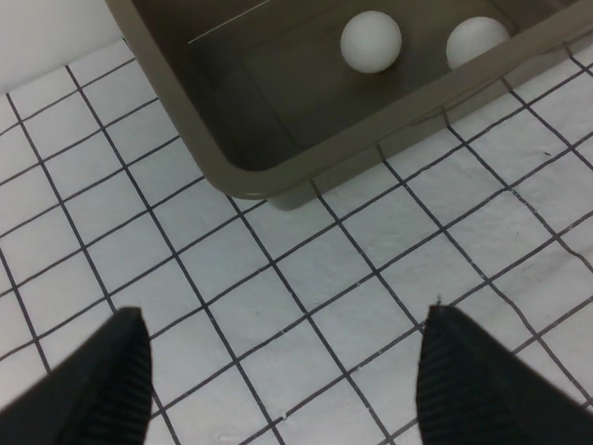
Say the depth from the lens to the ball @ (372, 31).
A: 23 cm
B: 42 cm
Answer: B
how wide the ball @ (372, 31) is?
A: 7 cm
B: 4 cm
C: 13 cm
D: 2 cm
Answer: B
